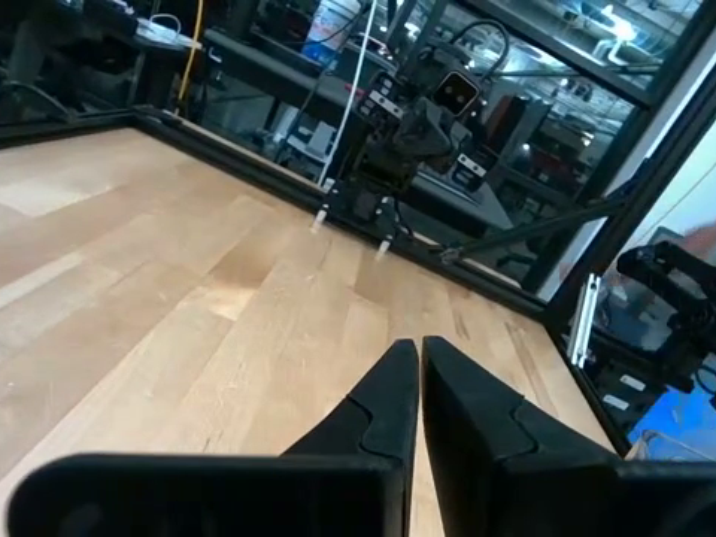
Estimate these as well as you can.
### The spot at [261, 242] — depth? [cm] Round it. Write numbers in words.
fifty-three centimetres

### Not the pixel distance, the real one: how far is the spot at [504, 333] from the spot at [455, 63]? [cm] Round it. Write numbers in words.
thirty-four centimetres

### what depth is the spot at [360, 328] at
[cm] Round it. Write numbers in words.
forty-seven centimetres

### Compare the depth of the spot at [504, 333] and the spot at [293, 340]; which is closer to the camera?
the spot at [293, 340]

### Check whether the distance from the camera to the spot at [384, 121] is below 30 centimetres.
no

